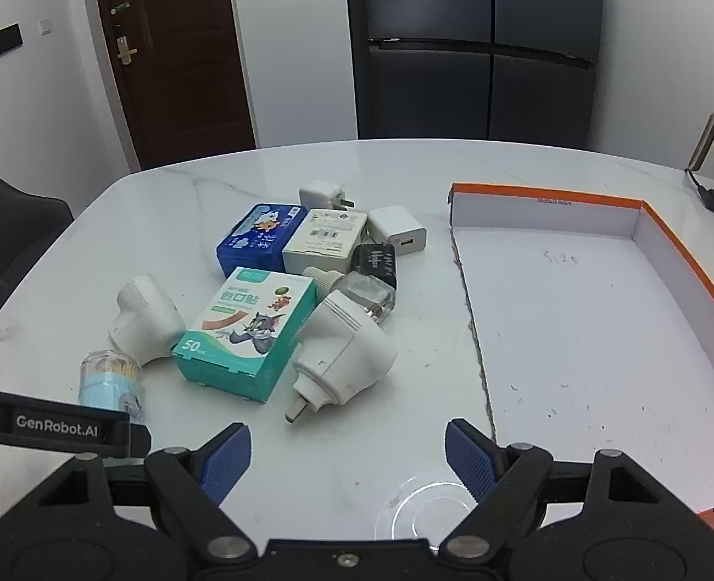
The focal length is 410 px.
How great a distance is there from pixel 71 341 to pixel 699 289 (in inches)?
23.52

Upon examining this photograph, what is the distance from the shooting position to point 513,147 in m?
0.614

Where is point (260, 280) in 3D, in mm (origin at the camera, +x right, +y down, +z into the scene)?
(-76, -8, 318)

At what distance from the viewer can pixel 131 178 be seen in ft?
2.043

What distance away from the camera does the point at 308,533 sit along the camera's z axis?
0.196 meters

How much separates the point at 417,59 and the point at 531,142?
512 millimetres

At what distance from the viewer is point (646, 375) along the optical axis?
0.257 m

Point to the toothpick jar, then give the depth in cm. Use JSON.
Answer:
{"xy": [110, 379], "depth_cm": 23.1}

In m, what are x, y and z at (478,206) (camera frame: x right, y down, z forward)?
(0.123, -0.087, 0.401)

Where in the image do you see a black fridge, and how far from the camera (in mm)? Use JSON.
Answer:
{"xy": [478, 44], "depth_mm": 1143}

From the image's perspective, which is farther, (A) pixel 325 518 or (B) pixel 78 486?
(A) pixel 325 518

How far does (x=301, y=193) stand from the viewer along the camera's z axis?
42.0 centimetres

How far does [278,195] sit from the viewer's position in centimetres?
50.2

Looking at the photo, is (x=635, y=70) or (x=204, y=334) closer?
(x=204, y=334)

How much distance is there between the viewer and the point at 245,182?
0.544 metres

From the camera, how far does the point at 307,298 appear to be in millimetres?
311

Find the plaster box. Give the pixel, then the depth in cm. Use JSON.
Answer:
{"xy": [250, 329], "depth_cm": 27.8}

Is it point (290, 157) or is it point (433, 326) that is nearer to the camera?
point (433, 326)

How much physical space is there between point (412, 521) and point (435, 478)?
0.099ft

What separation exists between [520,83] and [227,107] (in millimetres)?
1568
